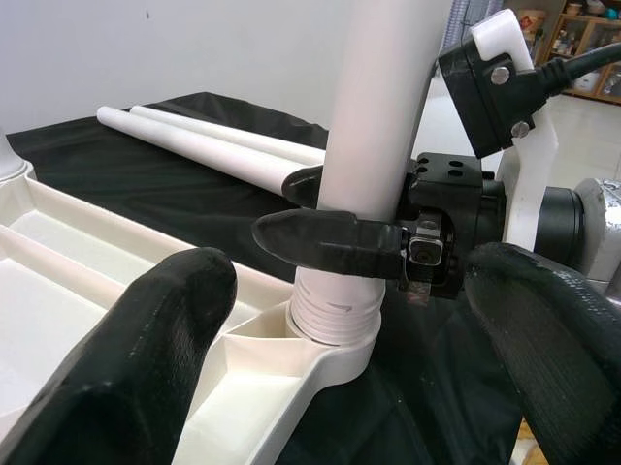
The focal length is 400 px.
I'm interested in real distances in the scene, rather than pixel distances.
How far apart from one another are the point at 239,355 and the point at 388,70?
0.15 metres

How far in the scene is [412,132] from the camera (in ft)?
0.53

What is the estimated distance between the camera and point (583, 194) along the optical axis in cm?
15.2

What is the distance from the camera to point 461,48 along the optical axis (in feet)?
0.44

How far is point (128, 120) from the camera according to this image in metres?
0.49

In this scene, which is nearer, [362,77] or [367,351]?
[362,77]

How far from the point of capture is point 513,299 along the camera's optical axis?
0.265 feet

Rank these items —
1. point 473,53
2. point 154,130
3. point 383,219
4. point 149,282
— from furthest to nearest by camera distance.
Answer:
point 154,130 > point 383,219 > point 473,53 > point 149,282

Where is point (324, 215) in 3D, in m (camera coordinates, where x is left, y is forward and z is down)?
(-0.004, 0.153, -0.007)

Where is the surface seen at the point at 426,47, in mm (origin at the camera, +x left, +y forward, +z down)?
(-41, 143, -67)

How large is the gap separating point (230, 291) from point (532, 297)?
6.6cm

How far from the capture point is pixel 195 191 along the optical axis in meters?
0.37

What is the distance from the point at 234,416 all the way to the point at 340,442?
2.11 inches

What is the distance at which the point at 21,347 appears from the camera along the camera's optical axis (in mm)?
209

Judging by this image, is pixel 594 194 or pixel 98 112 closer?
pixel 594 194

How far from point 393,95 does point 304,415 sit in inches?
6.33

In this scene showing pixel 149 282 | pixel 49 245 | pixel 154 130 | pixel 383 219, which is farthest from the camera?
pixel 154 130

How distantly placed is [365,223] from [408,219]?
0.113 ft

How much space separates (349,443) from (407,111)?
15.6 centimetres

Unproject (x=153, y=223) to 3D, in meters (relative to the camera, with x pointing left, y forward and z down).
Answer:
(0.132, 0.324, -0.008)

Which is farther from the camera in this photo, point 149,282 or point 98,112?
point 98,112

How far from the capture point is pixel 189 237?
30.7 centimetres

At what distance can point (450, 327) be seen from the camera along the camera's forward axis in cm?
25.6
